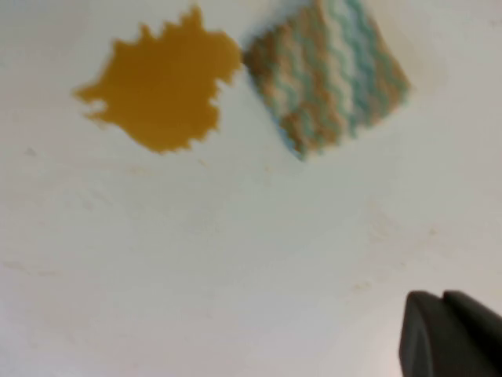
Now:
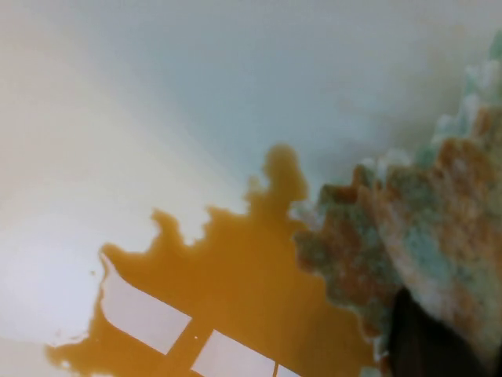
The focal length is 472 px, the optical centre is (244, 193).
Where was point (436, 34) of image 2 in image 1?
out of view
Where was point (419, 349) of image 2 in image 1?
on the gripper
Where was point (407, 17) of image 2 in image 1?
out of view
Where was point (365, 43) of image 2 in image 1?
out of view
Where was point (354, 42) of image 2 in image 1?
out of view
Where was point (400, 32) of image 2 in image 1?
out of view
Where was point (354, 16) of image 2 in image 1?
out of view
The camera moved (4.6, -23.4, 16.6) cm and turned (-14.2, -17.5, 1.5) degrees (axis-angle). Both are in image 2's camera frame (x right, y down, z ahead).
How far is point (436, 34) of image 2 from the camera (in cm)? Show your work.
Match in image 1: out of view, so can't triangulate
Depth by eye ≈ 12.8 cm
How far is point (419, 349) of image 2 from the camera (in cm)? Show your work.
Match in image 1: it moves with the camera, so can't triangulate
Depth by eye ≈ 8.8 cm
